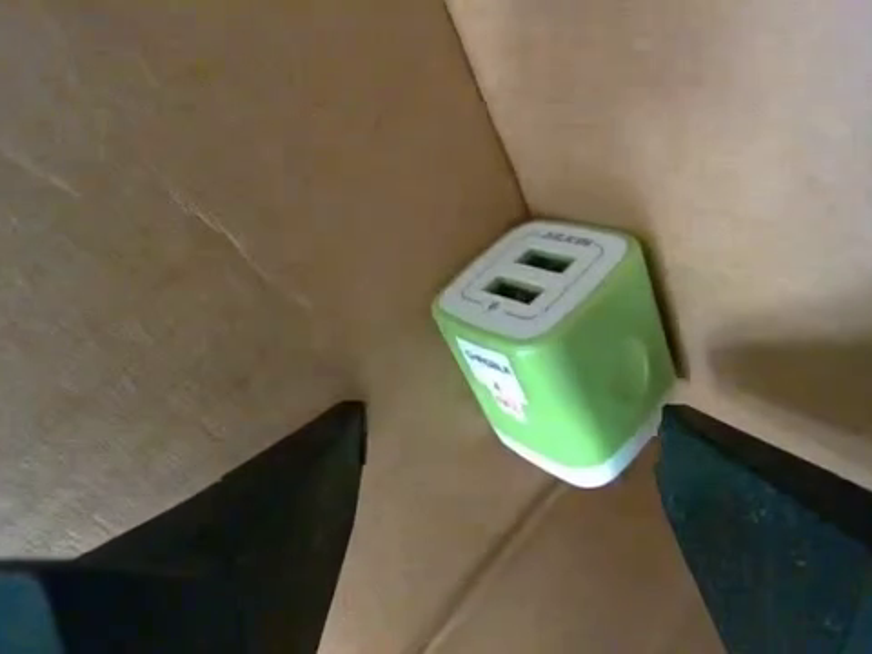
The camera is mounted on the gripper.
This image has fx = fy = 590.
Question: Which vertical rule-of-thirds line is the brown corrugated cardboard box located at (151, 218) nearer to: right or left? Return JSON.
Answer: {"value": "left"}

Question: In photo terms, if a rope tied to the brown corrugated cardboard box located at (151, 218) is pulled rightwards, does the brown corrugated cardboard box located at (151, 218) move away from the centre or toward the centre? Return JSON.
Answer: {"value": "toward the centre"}

